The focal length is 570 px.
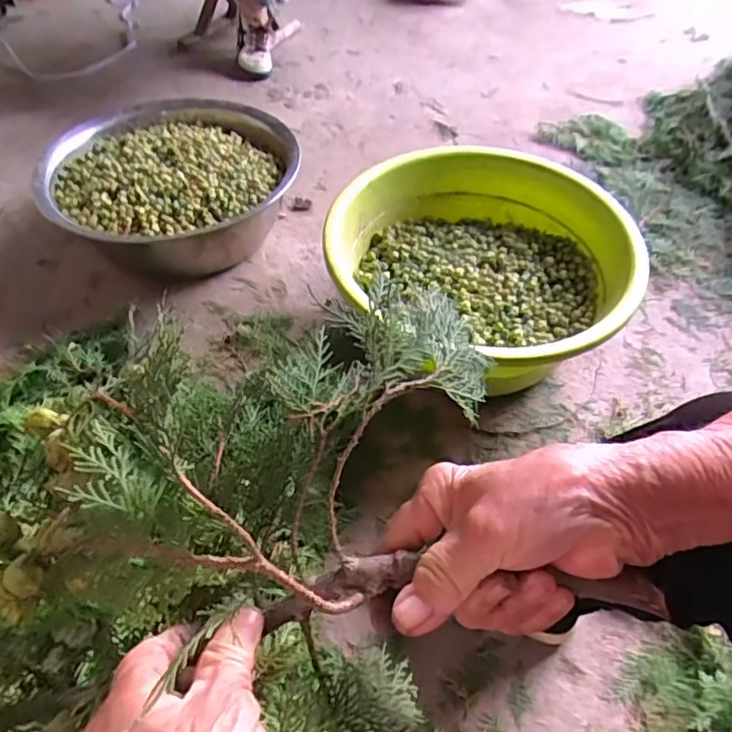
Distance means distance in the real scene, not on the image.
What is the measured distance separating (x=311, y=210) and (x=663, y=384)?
28.03 inches

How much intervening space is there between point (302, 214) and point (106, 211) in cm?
36.4

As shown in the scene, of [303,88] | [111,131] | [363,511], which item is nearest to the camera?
[363,511]

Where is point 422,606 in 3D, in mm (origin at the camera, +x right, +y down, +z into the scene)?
(25, 104, 246)

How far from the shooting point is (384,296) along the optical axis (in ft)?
2.812

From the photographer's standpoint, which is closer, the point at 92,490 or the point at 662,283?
the point at 92,490

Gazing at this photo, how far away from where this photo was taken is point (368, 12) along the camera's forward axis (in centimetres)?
180.0

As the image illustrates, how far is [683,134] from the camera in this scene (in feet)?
4.134

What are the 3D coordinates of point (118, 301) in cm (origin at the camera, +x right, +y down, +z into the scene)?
(-42.4, -11.0, 97.6)

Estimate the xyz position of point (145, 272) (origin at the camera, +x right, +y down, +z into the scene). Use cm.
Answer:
(-39.0, -16.4, 100.7)

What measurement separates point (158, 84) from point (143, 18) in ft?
1.694

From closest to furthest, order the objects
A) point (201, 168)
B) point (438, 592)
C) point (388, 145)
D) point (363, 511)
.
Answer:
point (438, 592)
point (363, 511)
point (201, 168)
point (388, 145)

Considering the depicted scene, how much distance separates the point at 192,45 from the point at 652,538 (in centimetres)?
172.1

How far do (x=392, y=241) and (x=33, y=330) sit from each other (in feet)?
2.019

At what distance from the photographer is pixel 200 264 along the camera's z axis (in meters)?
1.002

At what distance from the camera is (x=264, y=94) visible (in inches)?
57.00

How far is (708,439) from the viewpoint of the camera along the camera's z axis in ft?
0.845

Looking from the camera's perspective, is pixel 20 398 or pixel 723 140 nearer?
pixel 20 398

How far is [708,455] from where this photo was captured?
9.88 inches

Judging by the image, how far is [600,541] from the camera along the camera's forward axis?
0.247 m

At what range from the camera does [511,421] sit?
84.1 centimetres

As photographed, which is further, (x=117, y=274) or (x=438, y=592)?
(x=117, y=274)

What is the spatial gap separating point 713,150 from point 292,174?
87.2 centimetres
